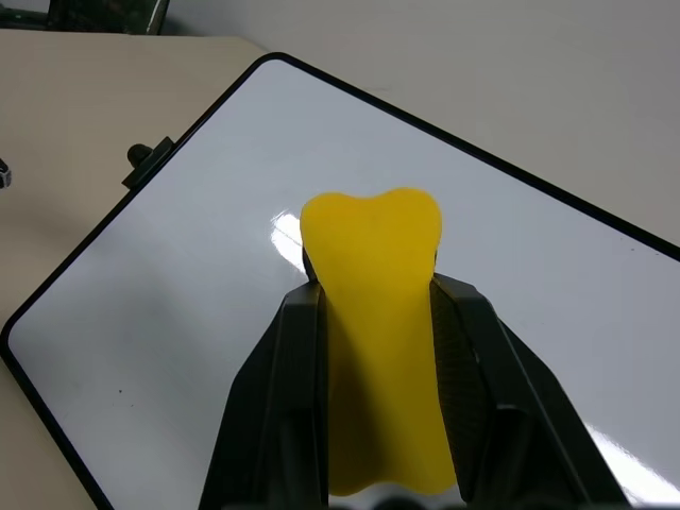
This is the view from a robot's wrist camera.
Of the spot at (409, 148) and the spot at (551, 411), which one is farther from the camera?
The spot at (409, 148) is further away.
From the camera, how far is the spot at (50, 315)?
The depth is 19.5 cm.
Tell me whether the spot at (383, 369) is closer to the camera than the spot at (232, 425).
no
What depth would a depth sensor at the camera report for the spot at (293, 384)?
It's about 6.4 cm away.
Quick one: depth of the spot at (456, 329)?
7.7 cm or so.
